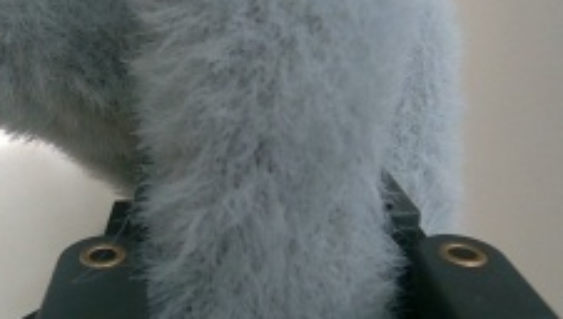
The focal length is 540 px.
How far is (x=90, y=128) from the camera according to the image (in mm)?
92

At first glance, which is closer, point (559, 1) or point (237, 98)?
point (237, 98)

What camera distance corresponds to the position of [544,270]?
271 mm

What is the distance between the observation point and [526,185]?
0.287 m

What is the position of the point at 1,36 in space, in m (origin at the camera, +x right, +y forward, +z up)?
(-0.046, 0.083, 0.020)

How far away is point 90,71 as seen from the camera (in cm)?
8.8

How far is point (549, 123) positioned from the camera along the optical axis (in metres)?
0.312

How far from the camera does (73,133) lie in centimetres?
9.2

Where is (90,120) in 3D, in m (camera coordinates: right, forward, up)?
(-0.033, 0.091, 0.007)

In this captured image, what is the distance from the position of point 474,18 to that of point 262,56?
0.905 feet

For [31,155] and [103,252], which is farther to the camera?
[31,155]

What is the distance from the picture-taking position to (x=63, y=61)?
8.7 cm

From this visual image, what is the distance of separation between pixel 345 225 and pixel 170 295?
26mm

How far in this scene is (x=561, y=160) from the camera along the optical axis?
305 mm

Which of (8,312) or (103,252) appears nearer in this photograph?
(103,252)

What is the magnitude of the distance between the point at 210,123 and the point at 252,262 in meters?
0.020

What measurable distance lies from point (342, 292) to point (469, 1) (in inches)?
11.21
